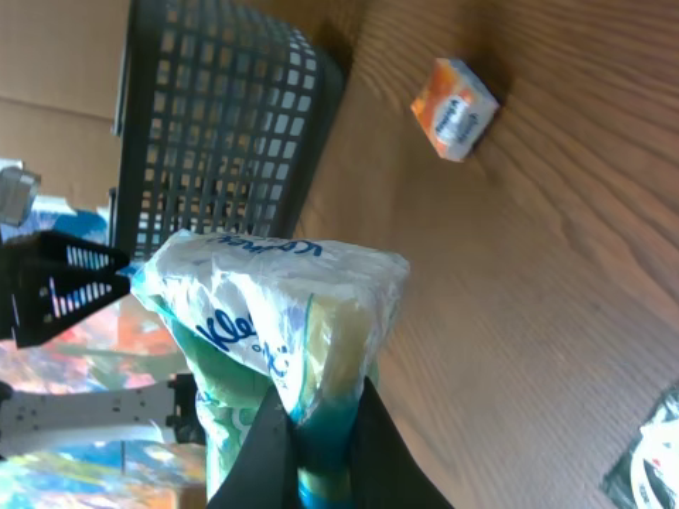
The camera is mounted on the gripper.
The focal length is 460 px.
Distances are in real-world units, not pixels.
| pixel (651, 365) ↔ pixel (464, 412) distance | 14 centimetres |
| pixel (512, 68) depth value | 33 centimetres |
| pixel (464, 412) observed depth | 34 centimetres |
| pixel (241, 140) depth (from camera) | 62 centimetres |
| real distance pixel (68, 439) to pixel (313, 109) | 51 centimetres |
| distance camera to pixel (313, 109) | 62 centimetres |
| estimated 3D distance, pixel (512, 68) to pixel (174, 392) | 51 centimetres |
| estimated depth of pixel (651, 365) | 23 centimetres |
